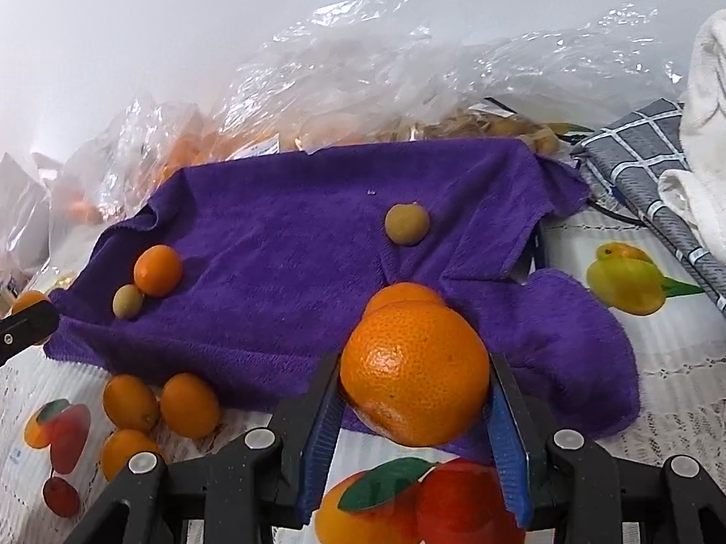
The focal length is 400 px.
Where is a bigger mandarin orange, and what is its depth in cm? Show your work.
Location: (414, 363)
Opposite edges: (348, 338), (483, 405)
Size in pixels = sqrt((483 - 348)^2 + (405 - 338)^2) = 151 px
Real size: about 3.9 cm
Depth = focal length * real size / size in pixels = 400 * 3.9 / 151 = 10.3 cm
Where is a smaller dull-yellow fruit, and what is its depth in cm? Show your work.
Location: (407, 222)
Opposite edges: (384, 226), (430, 222)
Size in pixels = sqrt((430 - 384)^2 + (226 - 222)^2) = 46 px
Real size: about 2.8 cm
Depth = focal length * real size / size in pixels = 400 * 2.8 / 46 = 24.3 cm
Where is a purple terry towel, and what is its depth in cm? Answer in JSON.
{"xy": [284, 249], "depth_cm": 27.1}
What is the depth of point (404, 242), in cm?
24.7
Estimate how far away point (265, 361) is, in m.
0.157
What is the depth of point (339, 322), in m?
0.213
